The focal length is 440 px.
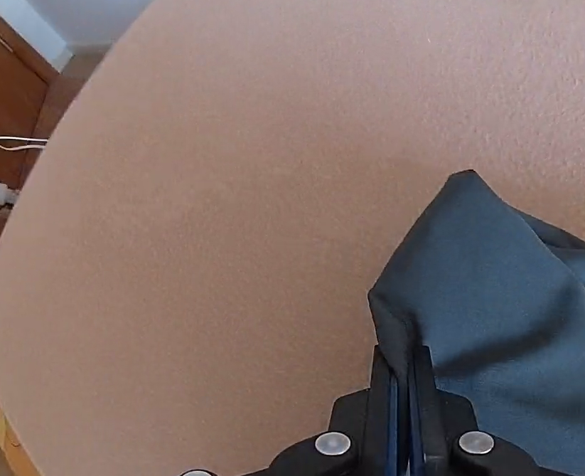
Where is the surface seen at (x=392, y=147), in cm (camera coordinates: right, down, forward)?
(5.2, -4.8, 22.4)

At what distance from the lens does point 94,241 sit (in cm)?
31.3

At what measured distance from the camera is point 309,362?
20.0 centimetres

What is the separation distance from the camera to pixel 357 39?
0.27 meters

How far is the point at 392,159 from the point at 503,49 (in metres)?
0.10

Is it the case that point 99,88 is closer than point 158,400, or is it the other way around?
point 158,400

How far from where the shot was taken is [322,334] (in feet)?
0.67

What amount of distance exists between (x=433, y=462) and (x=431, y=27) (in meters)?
0.26

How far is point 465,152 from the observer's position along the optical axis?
20.5 centimetres

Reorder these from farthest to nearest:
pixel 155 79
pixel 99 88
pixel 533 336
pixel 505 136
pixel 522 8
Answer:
pixel 99 88, pixel 155 79, pixel 522 8, pixel 505 136, pixel 533 336

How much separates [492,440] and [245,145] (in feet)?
0.77

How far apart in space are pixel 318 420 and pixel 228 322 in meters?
0.07

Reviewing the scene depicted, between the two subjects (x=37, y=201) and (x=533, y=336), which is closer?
(x=533, y=336)

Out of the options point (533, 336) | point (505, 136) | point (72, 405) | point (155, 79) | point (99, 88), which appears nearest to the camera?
point (533, 336)

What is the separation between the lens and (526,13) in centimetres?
22.2

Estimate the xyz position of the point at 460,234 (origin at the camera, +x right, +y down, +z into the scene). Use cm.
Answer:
(5.1, -0.1, 12.8)

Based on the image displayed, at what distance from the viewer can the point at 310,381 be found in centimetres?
19.6

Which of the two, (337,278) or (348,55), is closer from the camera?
(337,278)

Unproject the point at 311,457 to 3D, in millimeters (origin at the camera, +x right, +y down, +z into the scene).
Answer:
(2, 40, 73)

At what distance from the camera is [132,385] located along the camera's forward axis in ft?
0.80

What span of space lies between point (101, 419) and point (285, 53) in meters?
0.28

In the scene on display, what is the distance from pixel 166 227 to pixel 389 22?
199mm

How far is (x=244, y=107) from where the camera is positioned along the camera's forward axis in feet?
0.95
